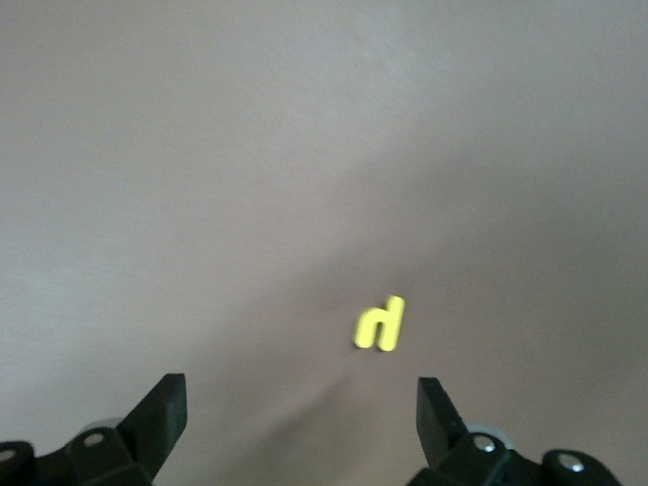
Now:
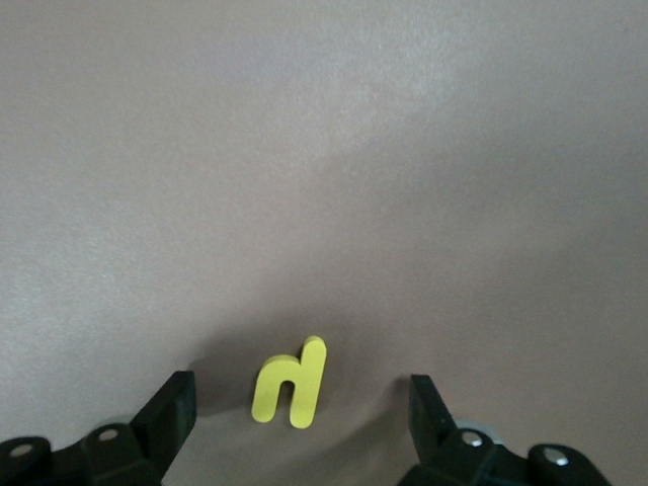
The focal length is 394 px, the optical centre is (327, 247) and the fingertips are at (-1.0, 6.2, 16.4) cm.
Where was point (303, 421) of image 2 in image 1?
[389, 347]
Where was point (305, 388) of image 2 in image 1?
[391, 326]
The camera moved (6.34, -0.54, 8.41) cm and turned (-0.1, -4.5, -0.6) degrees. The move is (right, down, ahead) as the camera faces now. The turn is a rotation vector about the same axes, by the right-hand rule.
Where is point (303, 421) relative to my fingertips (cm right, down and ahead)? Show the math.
Same point in image 1: (389, 347)
Lens distortion: small
Corrected for the turn = (389, 347) rotated by (0.1, 4.5, 0.6) degrees = (420, 349)
Parallax in x = 420 - 303 = 117 px
Pixels from centre = 420 - 327 = 93 px
Depth = (focal length * move right - pixels from centre * move ahead) / parallax = (394 * 6.34 - 93 * 8.41) / 117 = (2497.96 - 782.13) / 117 = 1715.83 / 117 = 14.7 cm
Right of the camera = (x - centre x) * depth / focal length = (303 - 327) * 14.7 / 394 = -0.9 cm
Down from the camera = (y - centre y) * depth / focal length = (421 - 247) * 14.7 / 394 = 6.5 cm
Offset = (right, down, depth) - fingertips = (-0.9, 6.5, 14.7) - (-1.0, 6.2, 16.4) = (0.1, 0.3, -1.7) cm
Between the fingers? yes
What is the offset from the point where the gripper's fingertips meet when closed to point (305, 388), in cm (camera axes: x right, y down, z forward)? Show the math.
Same point in image 1: (391, 326)
Lens distortion: small
Corrected for the turn = (391, 326) rotated by (0.1, 4.5, 0.6) degrees = (422, 327)
Parallax in x = 422 - 305 = 117 px
Pixels from centre = 422 - 327 = 95 px
Depth = (focal length * move right - pixels from centre * move ahead) / parallax = (394 * 6.34 - 95 * 8.41) / 117 = (2497.96 - 798.95) / 117 = 1699.01 / 117 = 14.5 cm
Right of the camera = (x - centre x) * depth / focal length = (305 - 327) * 14.5 / 394 = -0.8 cm
Down from the camera = (y - centre y) * depth / focal length = (388 - 247) * 14.5 / 394 = 5.2 cm
Offset = (right, down, depth) - fingertips = (-0.8, 5.2, 14.5) - (-1.0, 6.2, 16.4) = (0.2, -1.0, -1.9) cm
Between the fingers? maybe
